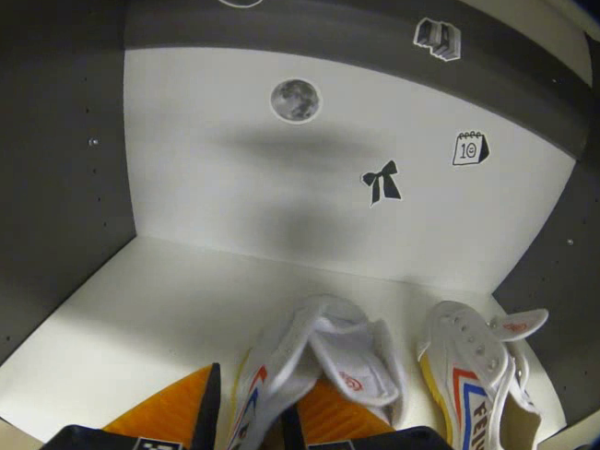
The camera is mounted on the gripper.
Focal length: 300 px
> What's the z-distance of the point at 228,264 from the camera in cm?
32.1 centimetres
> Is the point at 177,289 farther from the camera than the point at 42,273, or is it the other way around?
the point at 177,289
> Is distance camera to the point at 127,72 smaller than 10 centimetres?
nope
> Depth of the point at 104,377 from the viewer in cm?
13.9 centimetres
